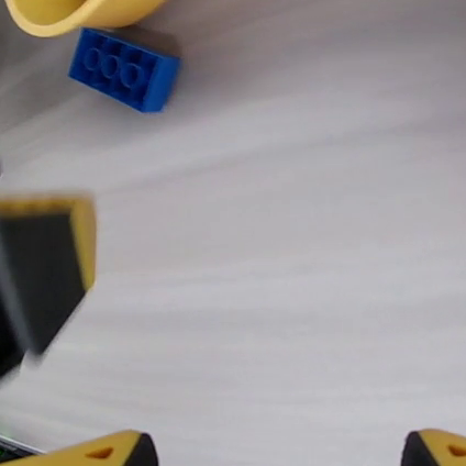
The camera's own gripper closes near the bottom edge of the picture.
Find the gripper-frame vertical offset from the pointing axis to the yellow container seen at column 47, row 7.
up: 9.7 centimetres
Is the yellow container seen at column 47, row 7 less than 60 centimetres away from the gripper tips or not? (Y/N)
Y
